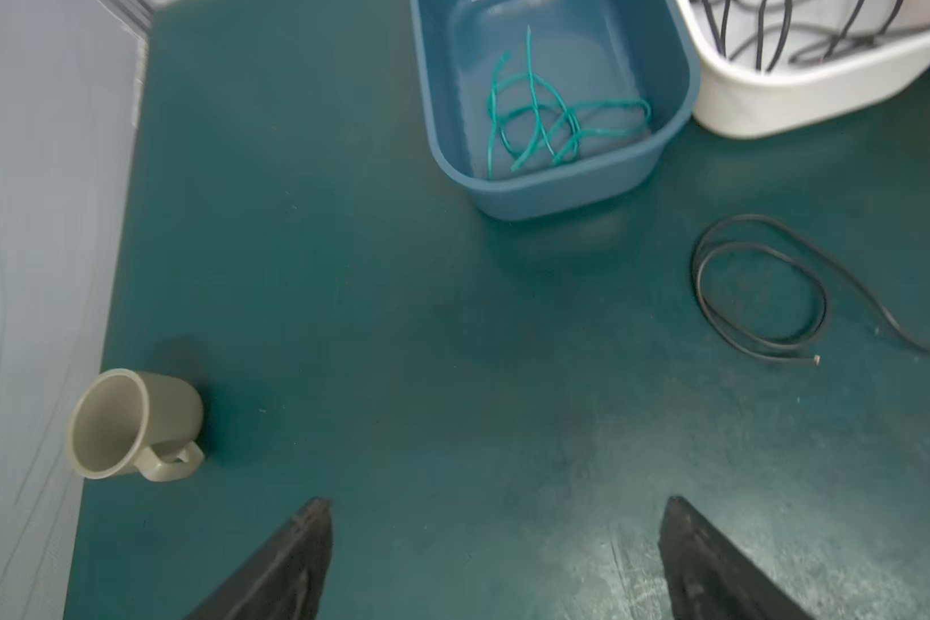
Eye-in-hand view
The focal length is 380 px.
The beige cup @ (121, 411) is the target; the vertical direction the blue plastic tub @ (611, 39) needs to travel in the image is down.
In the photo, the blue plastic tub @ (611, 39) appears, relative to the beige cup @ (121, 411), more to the right.
